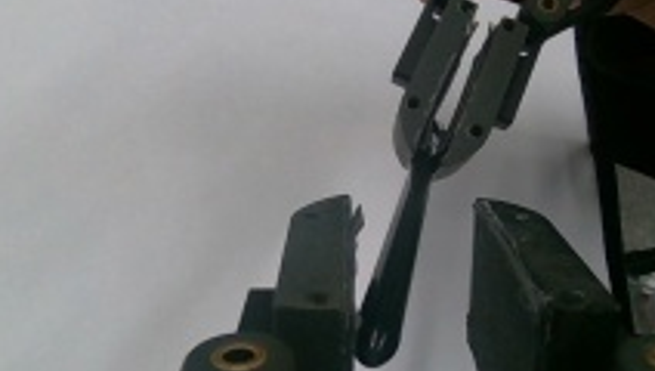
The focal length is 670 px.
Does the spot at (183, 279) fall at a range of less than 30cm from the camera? yes
